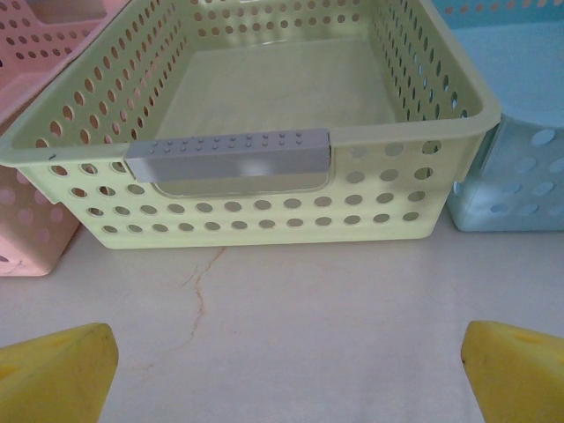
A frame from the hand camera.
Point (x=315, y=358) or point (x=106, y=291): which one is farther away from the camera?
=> I think point (x=106, y=291).
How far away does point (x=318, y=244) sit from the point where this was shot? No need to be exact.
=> Somewhere near 198 millimeters.
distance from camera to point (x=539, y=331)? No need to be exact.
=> I'd estimate 155 millimeters.
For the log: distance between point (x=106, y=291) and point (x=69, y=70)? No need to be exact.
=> About 127 millimeters.
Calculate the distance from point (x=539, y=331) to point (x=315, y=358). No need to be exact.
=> My estimate is 102 millimeters.
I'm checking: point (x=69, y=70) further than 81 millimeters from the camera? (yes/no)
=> yes
